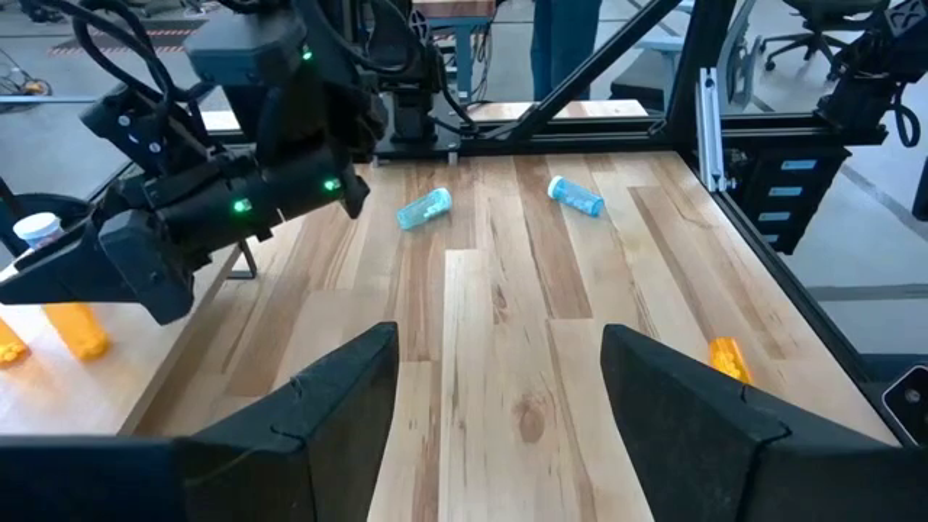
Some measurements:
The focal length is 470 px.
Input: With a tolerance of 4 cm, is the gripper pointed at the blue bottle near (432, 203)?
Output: No
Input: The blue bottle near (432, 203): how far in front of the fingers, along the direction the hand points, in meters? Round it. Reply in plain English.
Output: The blue bottle near (432, 203) lies ahead of the gripper tips, along the gripper axis, by 0.42 m.
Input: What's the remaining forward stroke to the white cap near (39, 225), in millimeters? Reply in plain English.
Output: The remaining forward travel before the fingers are even with the white cap near (39, 225) is 248 mm.
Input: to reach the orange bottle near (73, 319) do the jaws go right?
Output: No
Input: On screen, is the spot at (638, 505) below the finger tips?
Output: Yes.
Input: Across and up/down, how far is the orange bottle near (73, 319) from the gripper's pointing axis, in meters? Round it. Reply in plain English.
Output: In the gripper's frame, pointing the fingers straight at the orange bottle near (73, 319) calls for a shift of 0.28 m to the left and 0.09 m down.
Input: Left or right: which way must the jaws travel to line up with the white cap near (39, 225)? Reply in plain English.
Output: Relative to the gripper, the white cap near (39, 225) is on the left.
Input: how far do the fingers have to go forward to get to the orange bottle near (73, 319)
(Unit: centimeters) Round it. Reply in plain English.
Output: Moving straight along its axis, the tool tip reaches the level of the orange bottle near (73, 319) after 19 cm.
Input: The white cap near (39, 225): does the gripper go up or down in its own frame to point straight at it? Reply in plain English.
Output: In the gripper's frame, the vertical direction toward the white cap near (39, 225) is down.
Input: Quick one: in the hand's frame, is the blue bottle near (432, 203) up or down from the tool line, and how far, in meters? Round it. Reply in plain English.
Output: The gripper's vertical error to the blue bottle near (432, 203), expressed in its own frame, is 0.06 m down.
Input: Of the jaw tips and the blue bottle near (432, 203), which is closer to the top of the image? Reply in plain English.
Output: The blue bottle near (432, 203) is closer to the top edge than the jaw tips.
